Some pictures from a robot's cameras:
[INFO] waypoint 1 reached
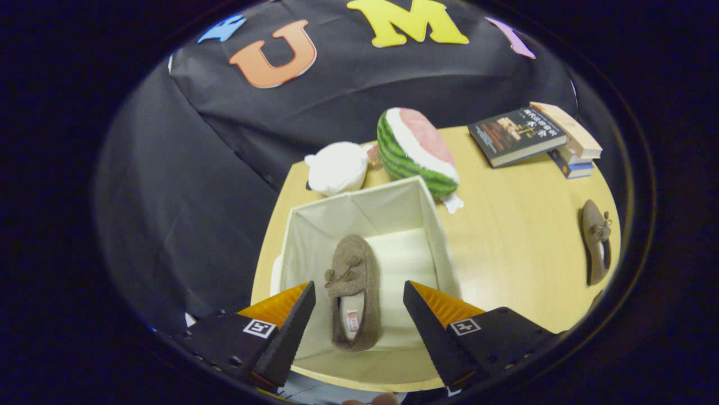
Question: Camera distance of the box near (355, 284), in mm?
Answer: 279

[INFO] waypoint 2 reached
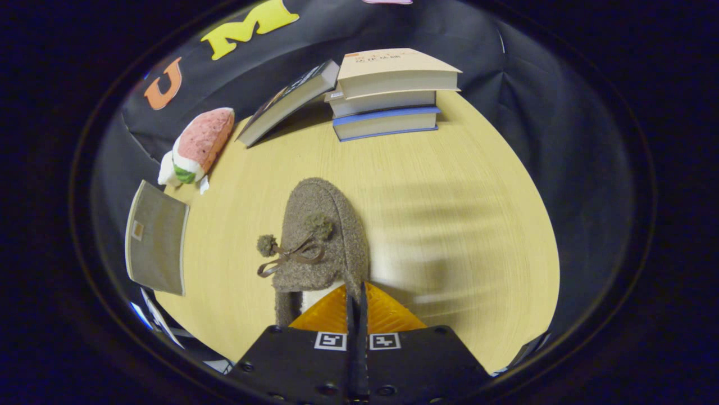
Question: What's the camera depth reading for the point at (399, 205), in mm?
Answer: 209

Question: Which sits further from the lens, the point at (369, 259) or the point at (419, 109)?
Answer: point at (419, 109)

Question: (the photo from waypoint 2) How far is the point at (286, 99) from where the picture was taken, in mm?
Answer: 241

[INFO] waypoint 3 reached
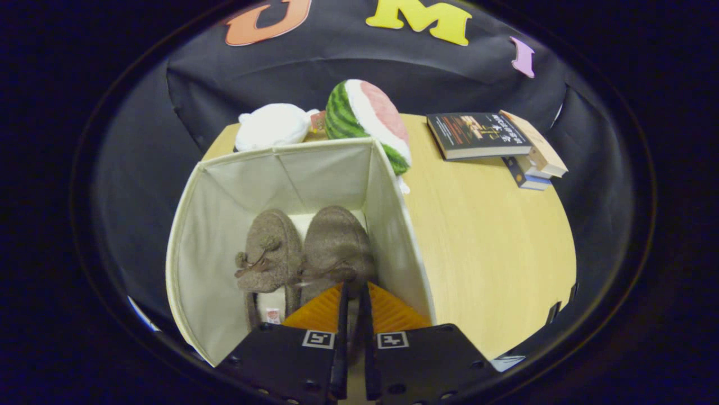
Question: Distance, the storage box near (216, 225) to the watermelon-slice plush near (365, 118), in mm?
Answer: 276

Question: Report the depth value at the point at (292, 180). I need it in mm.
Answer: 200

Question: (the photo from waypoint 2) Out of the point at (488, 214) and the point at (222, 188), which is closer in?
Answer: point at (488, 214)

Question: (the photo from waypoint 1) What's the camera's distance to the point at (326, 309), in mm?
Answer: 268

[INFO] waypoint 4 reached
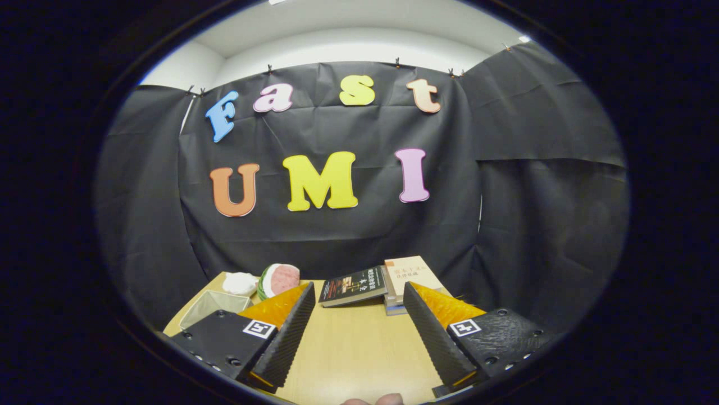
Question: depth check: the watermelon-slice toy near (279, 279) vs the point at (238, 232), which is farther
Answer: point at (238, 232)

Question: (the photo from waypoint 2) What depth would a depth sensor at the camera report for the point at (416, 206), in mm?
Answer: 204

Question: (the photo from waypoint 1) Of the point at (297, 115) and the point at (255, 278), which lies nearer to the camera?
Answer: point at (255, 278)

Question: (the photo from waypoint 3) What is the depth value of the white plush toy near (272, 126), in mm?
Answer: 280

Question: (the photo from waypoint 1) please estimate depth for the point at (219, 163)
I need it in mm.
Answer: 605

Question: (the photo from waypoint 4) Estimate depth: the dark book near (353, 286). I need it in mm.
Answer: 611

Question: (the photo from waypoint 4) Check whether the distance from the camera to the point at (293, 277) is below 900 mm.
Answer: yes

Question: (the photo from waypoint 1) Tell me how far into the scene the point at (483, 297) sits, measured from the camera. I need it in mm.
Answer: 214

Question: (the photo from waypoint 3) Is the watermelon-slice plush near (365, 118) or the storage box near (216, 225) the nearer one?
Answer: storage box

